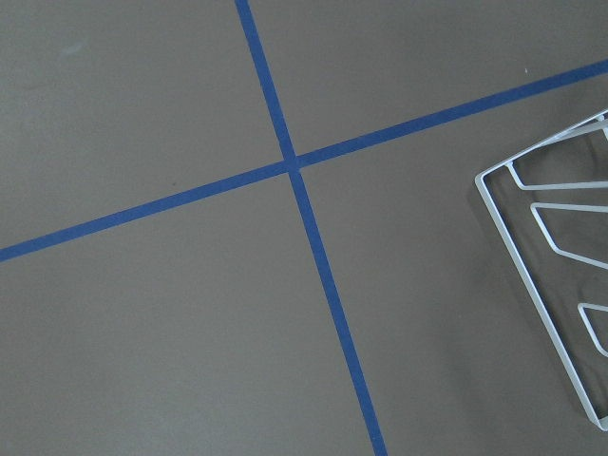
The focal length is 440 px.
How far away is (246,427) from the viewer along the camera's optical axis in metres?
0.375

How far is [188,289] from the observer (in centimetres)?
37.1

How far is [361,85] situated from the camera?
358 mm

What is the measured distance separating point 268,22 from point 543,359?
35.8cm

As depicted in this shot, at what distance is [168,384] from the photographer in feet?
1.233

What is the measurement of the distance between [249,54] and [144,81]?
89mm

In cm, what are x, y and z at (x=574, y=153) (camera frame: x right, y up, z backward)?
(21.7, 6.1, -35.4)

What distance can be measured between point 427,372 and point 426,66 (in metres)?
0.252

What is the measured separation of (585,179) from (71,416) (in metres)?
0.474

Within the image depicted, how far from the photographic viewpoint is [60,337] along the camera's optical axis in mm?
376

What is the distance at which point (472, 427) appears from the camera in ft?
1.211

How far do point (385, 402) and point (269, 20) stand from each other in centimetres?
33.0

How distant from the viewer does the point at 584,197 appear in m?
0.355

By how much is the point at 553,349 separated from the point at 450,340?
3.32 inches

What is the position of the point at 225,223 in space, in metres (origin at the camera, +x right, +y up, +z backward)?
(-0.065, 0.005, -0.367)

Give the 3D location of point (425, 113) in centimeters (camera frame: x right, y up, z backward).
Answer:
(9.8, 9.4, -35.7)

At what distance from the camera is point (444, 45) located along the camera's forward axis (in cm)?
35.4

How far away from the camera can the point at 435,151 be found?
1.176ft
